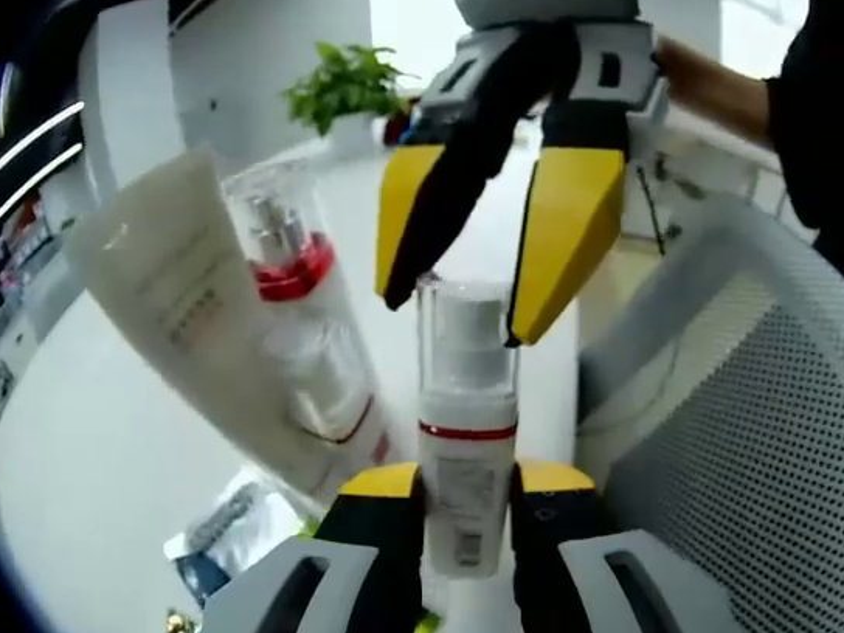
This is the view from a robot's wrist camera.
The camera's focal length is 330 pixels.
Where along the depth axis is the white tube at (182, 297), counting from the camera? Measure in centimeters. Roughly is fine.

7 cm

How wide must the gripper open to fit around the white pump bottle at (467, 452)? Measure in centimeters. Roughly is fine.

3 cm

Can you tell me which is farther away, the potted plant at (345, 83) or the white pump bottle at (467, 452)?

The potted plant

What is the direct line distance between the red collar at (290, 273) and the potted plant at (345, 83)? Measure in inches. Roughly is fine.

34 in

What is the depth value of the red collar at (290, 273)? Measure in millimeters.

115 mm

